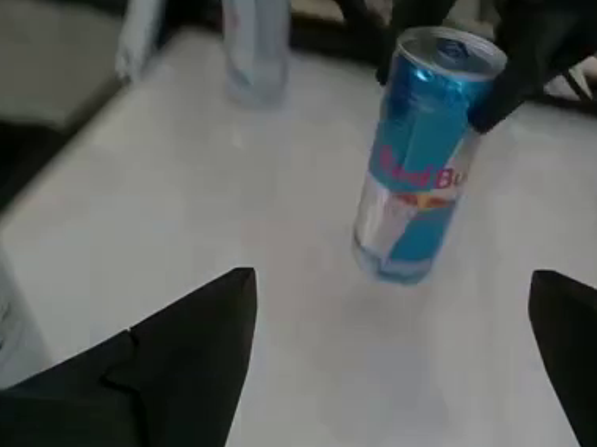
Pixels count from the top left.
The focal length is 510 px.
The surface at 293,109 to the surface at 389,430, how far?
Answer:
Taking depth into account, the surface at 293,109 and the surface at 389,430 are 303 mm apart.
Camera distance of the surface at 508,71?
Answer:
From the viewpoint of this photo, the surface at 508,71 is 217 mm away.
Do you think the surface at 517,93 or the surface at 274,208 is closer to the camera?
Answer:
The surface at 517,93 and the surface at 274,208 differ in depth, and the closer of them is the surface at 517,93.
